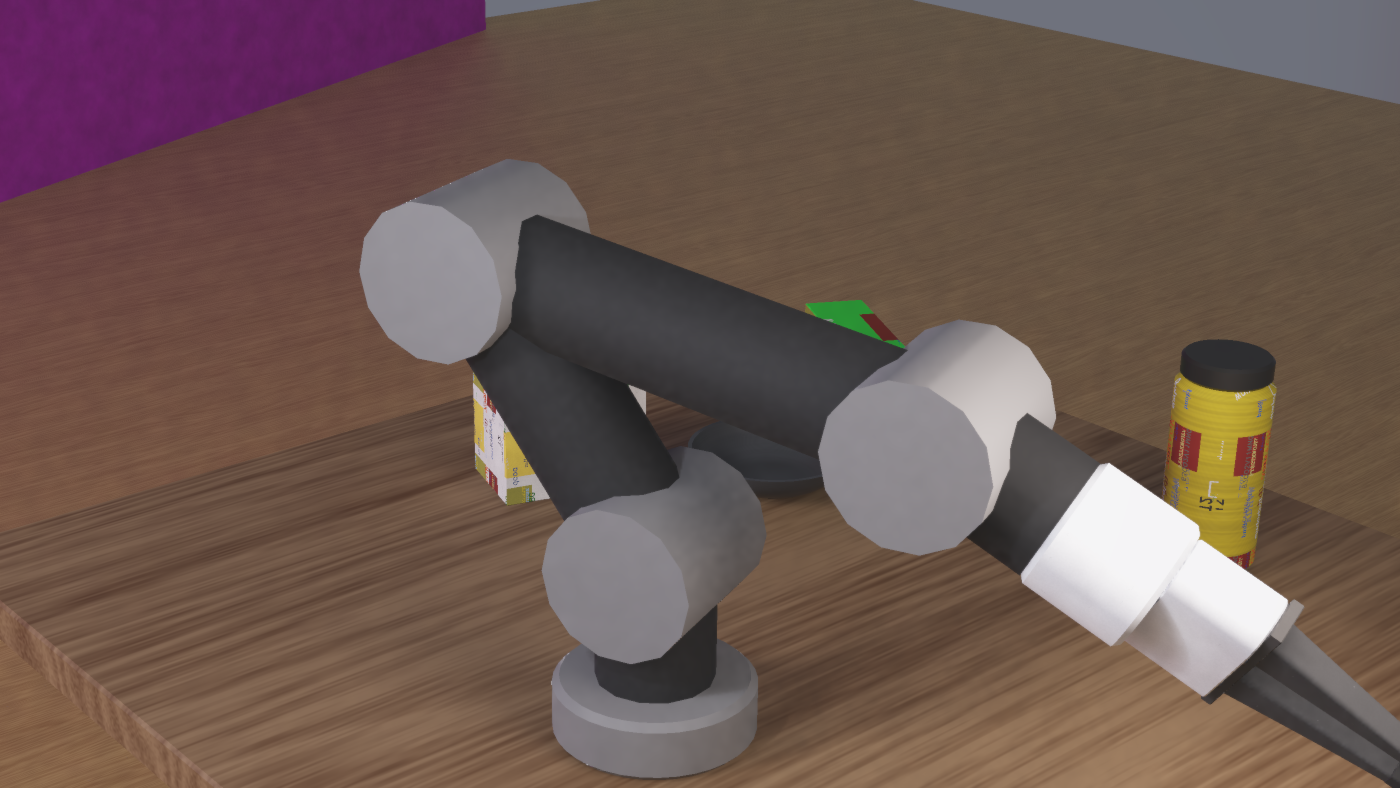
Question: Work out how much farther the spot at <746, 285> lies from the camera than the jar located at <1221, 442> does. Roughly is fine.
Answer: 3.0 m

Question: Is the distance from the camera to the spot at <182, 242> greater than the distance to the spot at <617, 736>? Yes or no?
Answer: yes

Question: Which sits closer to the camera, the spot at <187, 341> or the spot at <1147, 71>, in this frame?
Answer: the spot at <187, 341>

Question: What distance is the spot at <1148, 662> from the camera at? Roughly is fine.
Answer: 1.2 m

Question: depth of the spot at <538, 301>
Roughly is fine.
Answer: 1.0 m

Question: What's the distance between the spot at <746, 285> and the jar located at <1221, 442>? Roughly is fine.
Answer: 3.0 m

